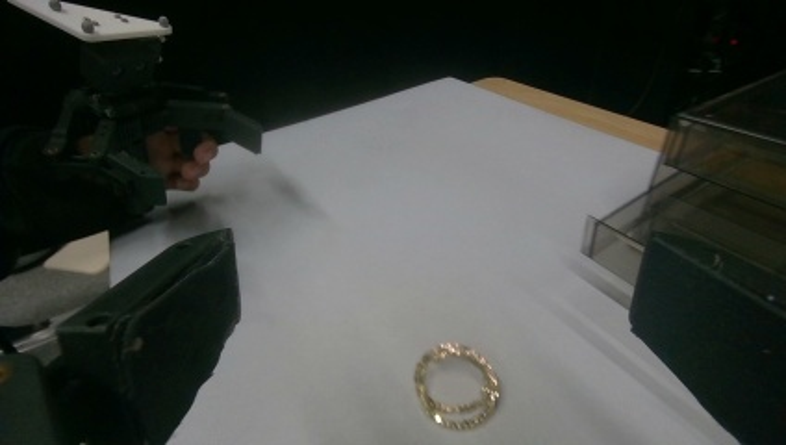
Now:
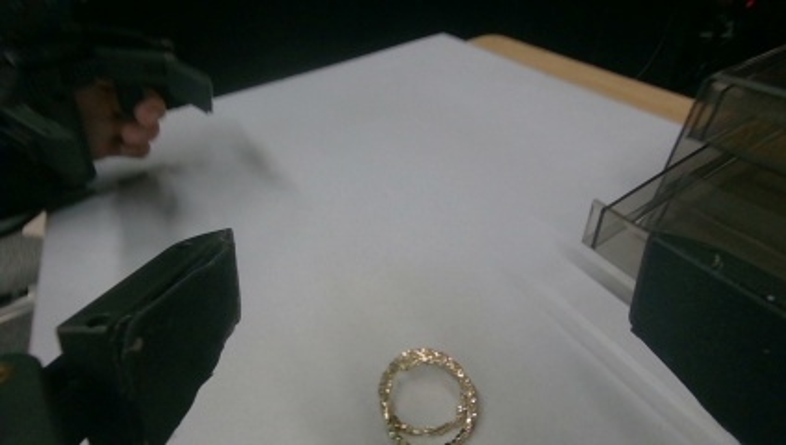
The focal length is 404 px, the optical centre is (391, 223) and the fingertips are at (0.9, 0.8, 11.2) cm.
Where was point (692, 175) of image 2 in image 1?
[672, 196]
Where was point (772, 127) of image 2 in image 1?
[738, 155]
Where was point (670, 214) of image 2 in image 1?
[657, 228]
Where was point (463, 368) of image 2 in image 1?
[485, 358]
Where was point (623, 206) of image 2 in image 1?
[614, 221]
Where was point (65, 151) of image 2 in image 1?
[153, 186]
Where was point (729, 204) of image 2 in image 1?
[709, 222]
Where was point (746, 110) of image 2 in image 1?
[711, 142]
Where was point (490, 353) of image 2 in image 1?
[507, 346]
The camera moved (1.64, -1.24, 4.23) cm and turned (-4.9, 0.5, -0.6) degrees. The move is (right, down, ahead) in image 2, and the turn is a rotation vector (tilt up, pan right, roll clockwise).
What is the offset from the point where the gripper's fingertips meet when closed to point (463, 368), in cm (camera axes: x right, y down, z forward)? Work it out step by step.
Match in image 1: (485, 358)
Lens distortion: small
With the camera's turn undone = (485, 358) rotated by (4.9, -0.5, 0.6) degrees = (478, 321)
Shift in y = 321 − 368 = -47 px
Pixels from centre = 321 − 223 = 98 px
Depth = (focal length × move down − pixels from centre × move ahead) / shift = (404 × (-1.24) − 98 × 4.23) / (-47) = (-500.96 − 414.54) / (-47) = -915.5 / (-47) = 19.5 cm
Right of the camera = (x − centre x) × depth / focal length = (463 − 391) × 19.5 / 404 = 3.5 cm
Down from the camera = (y − centre y) × depth / focal length = (368 − 223) × 19.5 / 404 = 7.0 cm
From the fingertips = (right, down, depth) − fingertips = (3.5, 7.0, 19.5) − (0.9, 0.8, 11.2) = (2.6, 6.2, 8.3) cm
Between the fingers? no
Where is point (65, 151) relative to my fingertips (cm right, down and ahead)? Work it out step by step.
Match in image 1: (153, 186)
Lens distortion: small
With the camera's turn undone = (153, 186) rotated by (4.9, -0.5, 0.6) degrees = (146, 148)
Shift in x = 146 − 65 = 81 px
Pixels from centre = 146 − 391 = -245 px
Depth = (focal length × move right − pixels from centre × move ahead) / shift = (404 × 1.64 − (-245) × 4.23) / 81 = (662.56 − (-1036.35)) / 81 = 1698.91 / 81 = 21.0 cm
Right of the camera ≈ -17.1 cm
Down from the camera ≈ -3.8 cm
From the fingertips = (right, down, depth) − fingertips = (-17.1, -3.8, 21.0) − (0.9, 0.8, 11.2) = (-18.0, -4.6, 9.8) cm
Between the fingers? no
